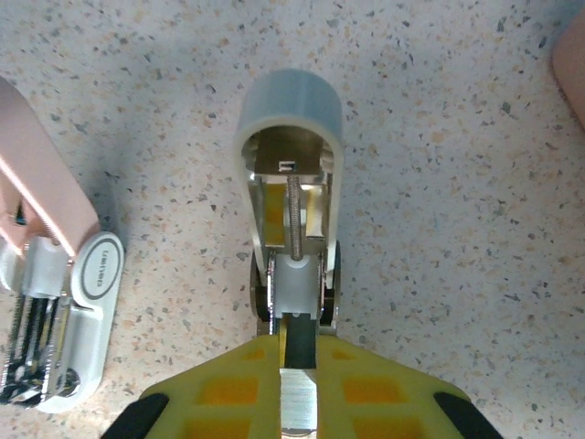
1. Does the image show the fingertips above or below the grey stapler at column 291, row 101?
below
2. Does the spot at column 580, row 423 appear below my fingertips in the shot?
yes
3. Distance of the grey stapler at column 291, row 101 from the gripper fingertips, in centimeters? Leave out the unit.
6.4
